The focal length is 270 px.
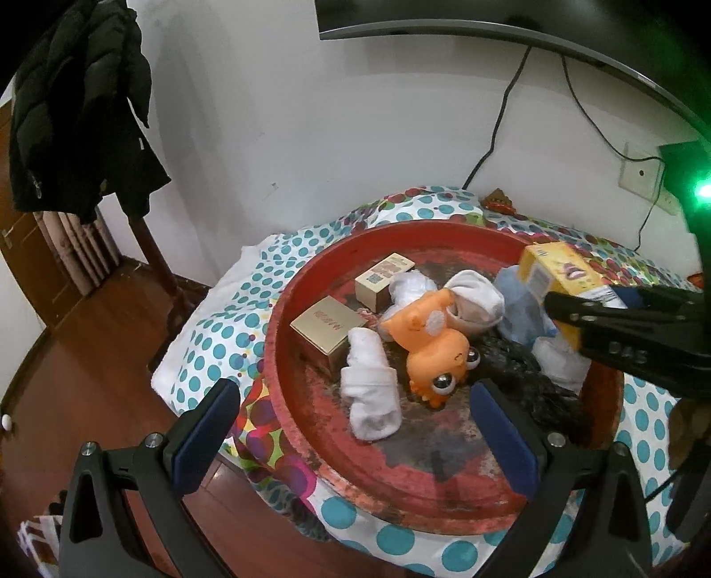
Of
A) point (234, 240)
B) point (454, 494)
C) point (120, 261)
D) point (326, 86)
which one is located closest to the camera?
point (454, 494)

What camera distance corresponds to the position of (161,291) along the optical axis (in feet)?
4.448

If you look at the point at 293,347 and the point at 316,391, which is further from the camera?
the point at 293,347

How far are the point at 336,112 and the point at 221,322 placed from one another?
1.454 feet

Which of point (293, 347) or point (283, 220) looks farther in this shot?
point (283, 220)

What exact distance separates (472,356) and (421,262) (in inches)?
6.59

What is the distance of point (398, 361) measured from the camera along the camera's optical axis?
226 millimetres

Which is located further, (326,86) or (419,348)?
(326,86)

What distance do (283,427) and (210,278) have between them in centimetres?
113.8

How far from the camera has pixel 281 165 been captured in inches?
22.49

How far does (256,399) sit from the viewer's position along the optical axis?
0.211m

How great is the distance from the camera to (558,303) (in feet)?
0.478

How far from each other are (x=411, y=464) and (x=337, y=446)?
54 mm

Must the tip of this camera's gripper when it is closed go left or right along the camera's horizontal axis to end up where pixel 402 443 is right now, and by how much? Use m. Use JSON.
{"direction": "right", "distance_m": 0.035}

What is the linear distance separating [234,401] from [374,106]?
0.505 m

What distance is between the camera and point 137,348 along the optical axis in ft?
3.493

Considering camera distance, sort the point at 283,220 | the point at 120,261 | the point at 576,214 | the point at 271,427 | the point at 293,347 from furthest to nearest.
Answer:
the point at 120,261 → the point at 283,220 → the point at 576,214 → the point at 293,347 → the point at 271,427

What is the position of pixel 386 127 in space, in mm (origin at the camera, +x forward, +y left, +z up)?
(425, -59, 317)

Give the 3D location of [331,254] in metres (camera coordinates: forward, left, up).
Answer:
(0.293, 0.025, 0.051)

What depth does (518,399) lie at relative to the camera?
16.1 cm

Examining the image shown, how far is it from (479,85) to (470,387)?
440 millimetres

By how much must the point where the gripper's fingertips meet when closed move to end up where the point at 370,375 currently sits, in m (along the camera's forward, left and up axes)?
(0.038, -0.010, -0.011)

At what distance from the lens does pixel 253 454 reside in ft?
0.602

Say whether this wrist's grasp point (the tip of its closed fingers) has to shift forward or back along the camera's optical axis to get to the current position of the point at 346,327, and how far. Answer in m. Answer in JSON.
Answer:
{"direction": "forward", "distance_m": 0.072}

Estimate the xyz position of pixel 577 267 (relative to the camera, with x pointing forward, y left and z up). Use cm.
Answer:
(15.5, -16.9, 2.6)

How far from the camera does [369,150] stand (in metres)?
0.471

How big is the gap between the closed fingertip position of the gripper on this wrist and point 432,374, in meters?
0.071
